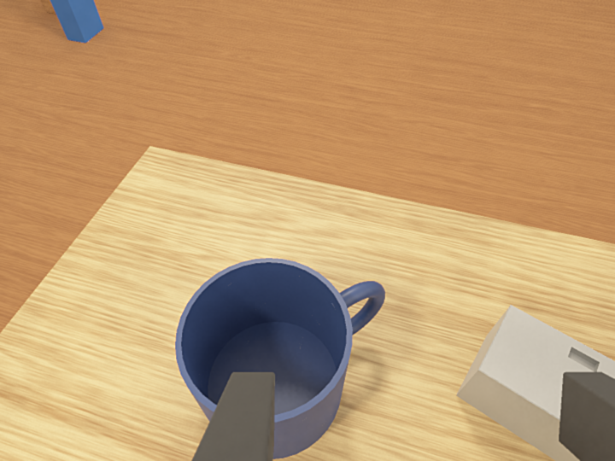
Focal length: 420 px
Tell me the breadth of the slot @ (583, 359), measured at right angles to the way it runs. Roughly 8 millimeters.
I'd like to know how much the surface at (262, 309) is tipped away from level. Roughly 90 degrees.
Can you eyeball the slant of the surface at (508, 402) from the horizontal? Roughly 90 degrees.
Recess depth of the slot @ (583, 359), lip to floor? Roughly 5 millimeters.
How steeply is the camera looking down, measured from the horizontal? Roughly 51 degrees.
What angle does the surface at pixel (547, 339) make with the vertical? Roughly 90 degrees.
